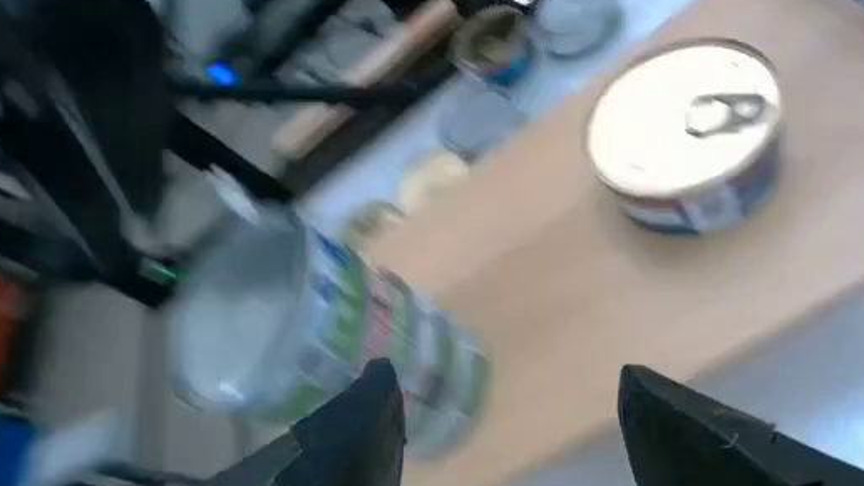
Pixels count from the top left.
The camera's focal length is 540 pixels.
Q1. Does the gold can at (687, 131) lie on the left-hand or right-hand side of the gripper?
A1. Relative to the end effector, the gold can at (687, 131) falls on the right.

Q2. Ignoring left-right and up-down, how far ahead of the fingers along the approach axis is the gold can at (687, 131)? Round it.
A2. To be level with the gold can at (687, 131), the gripper must still advance 6 in.

